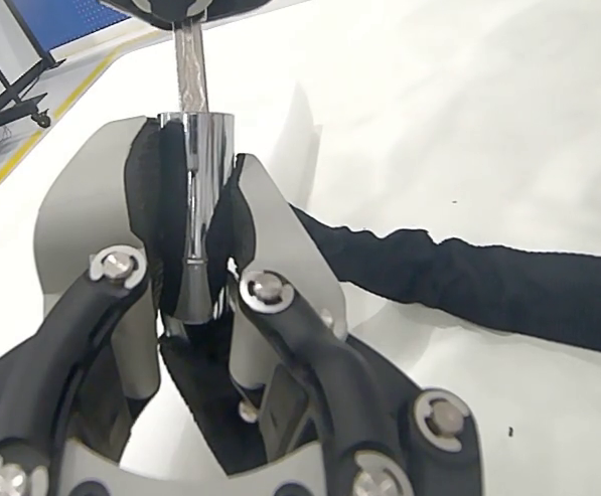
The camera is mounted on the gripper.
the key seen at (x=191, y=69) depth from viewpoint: 11 cm
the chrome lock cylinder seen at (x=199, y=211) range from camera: 11 cm
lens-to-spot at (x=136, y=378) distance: 9 cm
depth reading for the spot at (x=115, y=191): 9 cm
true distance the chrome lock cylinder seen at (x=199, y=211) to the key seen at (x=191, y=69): 3 cm
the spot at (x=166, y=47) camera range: 61 cm
